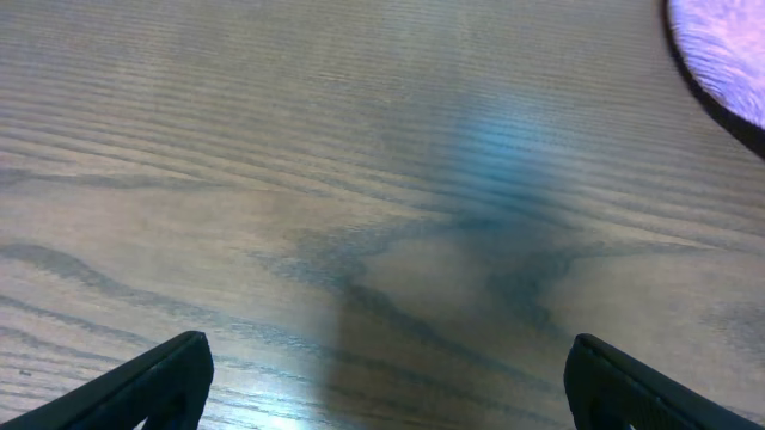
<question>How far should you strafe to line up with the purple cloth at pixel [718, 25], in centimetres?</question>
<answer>Looks like 21.0 centimetres to the right.</answer>
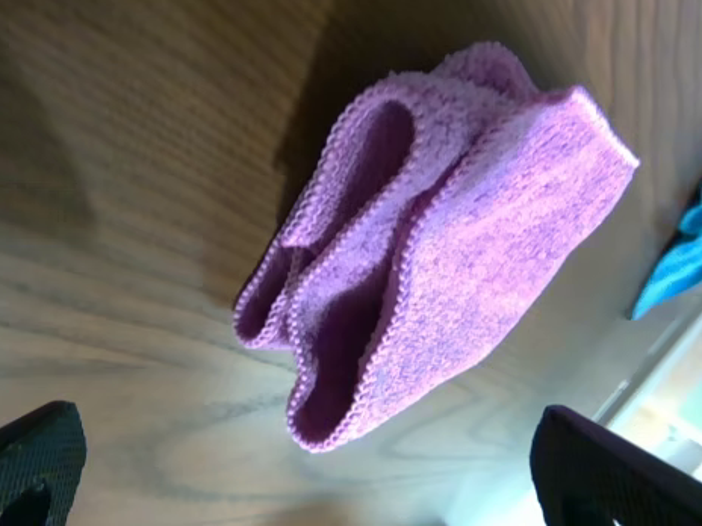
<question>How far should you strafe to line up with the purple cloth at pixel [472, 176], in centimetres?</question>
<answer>Looks like 4.2 centimetres to the right.</answer>
